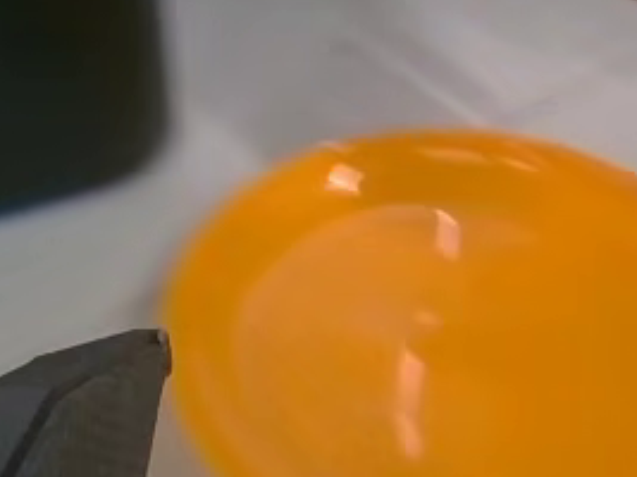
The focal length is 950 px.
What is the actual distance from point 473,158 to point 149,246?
0.415 ft

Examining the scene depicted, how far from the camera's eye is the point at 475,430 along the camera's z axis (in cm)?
27.9

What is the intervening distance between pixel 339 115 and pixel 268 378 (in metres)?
0.16

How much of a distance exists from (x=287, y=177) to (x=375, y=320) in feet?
0.22

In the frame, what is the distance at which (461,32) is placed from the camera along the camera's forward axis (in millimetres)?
476

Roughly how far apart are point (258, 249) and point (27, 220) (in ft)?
0.31

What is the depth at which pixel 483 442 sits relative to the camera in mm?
275

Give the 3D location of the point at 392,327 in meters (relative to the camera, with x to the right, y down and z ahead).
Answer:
(0.025, 0.030, 0.313)

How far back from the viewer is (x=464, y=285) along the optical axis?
1.075 feet

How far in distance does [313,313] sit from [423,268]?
0.147 ft

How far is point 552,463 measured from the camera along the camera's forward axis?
268mm

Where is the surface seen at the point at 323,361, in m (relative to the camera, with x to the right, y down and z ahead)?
(0.002, 0.039, 0.300)

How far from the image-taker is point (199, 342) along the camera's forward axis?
0.964 ft

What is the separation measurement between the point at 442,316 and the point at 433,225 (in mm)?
46

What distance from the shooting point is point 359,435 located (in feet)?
0.91

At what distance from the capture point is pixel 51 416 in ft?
0.25

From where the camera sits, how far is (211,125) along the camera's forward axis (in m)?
0.41

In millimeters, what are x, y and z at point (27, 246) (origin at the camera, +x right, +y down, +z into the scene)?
(-105, 3, 355)
